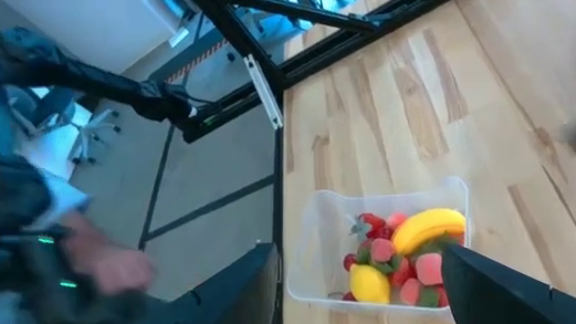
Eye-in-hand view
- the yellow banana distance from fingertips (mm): 311
